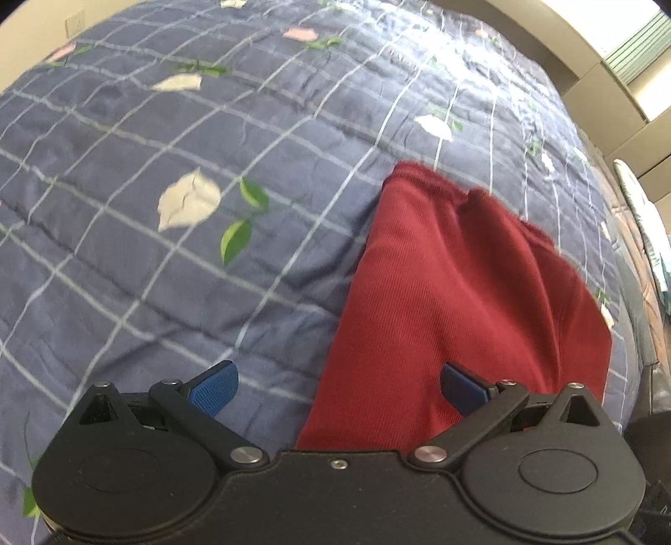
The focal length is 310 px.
Query: Range to the spot at (368,228)?
Result: 24.0 centimeters
Query: Which sits in front relative to the camera, the spot at (348,194) or the spot at (163,237)?
Result: the spot at (163,237)
Query: Determine the distance from the spot at (136,259) to the spot at (163,237).
Result: 2.3 centimeters
Query: Hey, which is nearer the camera, the spot at (495,149) or the spot at (415,431)?
Result: the spot at (415,431)
Query: Which is nearest the camera out of the spot at (136,259) and the spot at (331,164)?
Result: the spot at (136,259)
